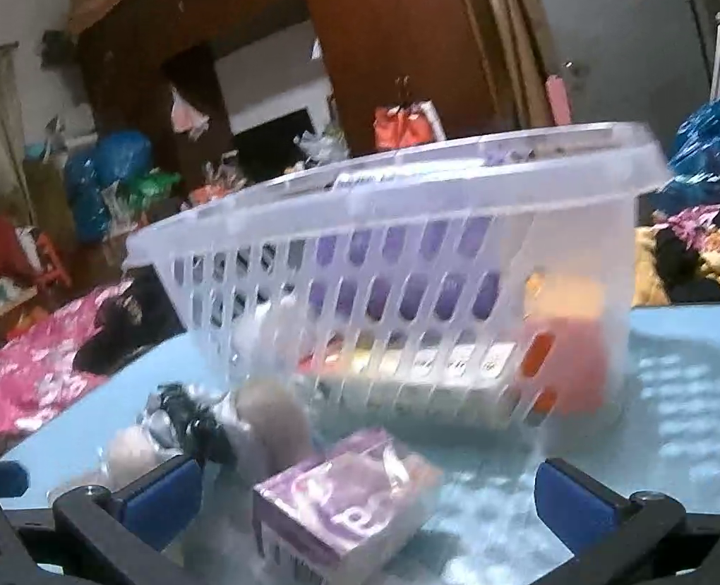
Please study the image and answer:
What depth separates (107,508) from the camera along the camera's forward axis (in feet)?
0.297

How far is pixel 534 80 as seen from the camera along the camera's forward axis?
2.426 meters

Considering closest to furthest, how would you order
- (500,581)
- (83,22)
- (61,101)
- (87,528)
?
(87,528), (500,581), (83,22), (61,101)

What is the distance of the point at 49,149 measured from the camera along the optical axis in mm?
3110

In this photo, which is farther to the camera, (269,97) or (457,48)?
(269,97)

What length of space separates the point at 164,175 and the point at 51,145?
38.40 inches

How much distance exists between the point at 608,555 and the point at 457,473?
0.167 metres

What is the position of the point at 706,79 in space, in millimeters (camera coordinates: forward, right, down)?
(2013, 1676, -1087)

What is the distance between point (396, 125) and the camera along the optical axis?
2429 millimetres

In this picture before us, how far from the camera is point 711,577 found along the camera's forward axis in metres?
0.050

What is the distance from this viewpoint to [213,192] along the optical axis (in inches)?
124.62

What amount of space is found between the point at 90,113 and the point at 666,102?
12.094 ft

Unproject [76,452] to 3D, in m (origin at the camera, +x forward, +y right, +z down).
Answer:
(0.337, -0.212, 0.115)

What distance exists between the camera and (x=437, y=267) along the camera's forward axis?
20.9cm

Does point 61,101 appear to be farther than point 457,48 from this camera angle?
Yes

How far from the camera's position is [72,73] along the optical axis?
3353 millimetres

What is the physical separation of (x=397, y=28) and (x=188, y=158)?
1.575 m

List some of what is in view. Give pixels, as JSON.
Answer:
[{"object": "purple box", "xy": [341, 515]}]
